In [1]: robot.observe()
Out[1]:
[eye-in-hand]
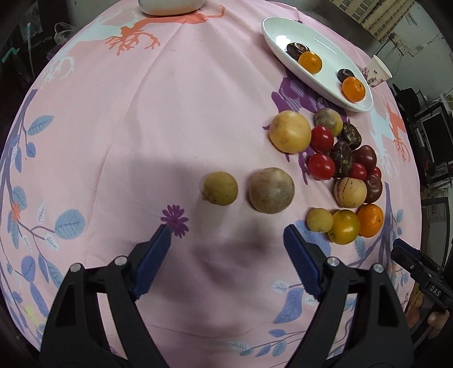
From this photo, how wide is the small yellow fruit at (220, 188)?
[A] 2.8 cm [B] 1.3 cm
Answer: [A]
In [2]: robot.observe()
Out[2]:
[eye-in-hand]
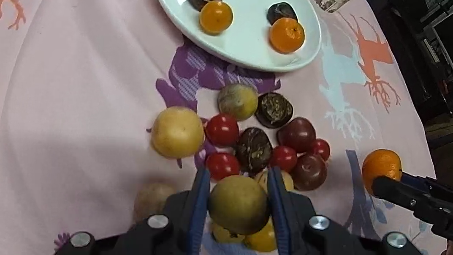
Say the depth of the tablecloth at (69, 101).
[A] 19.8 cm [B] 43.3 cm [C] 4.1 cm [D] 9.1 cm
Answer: [A]
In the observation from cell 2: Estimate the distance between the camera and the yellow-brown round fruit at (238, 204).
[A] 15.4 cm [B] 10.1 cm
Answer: [B]
